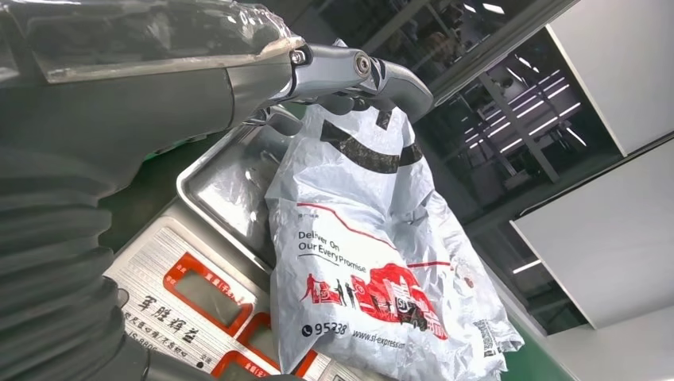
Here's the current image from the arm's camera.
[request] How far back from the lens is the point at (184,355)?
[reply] 9.5 inches.
